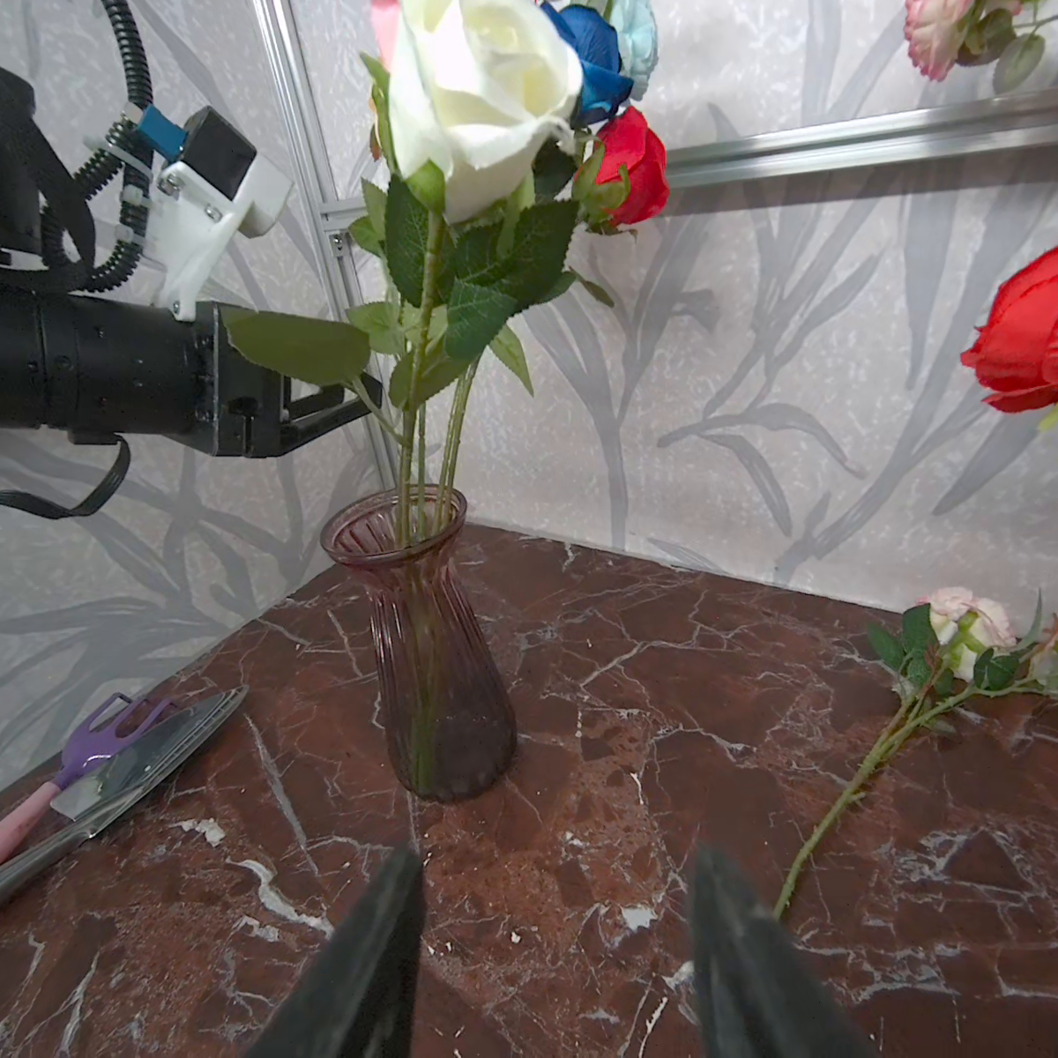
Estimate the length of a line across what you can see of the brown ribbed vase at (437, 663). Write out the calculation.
Actual size ~ 22.6 cm
Edge pixels: (384, 492), (478, 793)
Size in pixels = sqrt((478 - 384)**2 + (793 - 492)**2) = 315 px
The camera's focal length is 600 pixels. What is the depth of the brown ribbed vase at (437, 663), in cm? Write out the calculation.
Distance from the camera = focal length * actual size / size in pixels = 600 * 22.6 / 315 = 43.0 cm
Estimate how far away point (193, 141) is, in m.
0.270
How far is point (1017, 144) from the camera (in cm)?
40.1
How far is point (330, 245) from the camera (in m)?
0.794
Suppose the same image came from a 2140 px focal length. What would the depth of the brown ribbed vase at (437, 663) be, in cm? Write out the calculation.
Distance from the camera = focal length * actual size / size in pixels = 2140 * 22.6 / 315 = 153.5 cm
